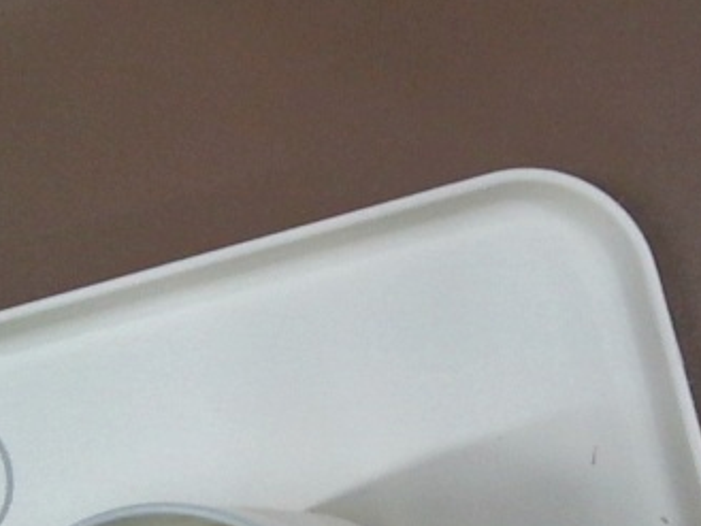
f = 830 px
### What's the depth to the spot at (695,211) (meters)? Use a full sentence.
The spot at (695,211) is at a depth of 0.21 meters.

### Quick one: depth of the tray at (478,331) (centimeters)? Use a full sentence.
The tray at (478,331) is at a depth of 21 centimeters.

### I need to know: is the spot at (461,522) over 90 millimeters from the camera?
yes

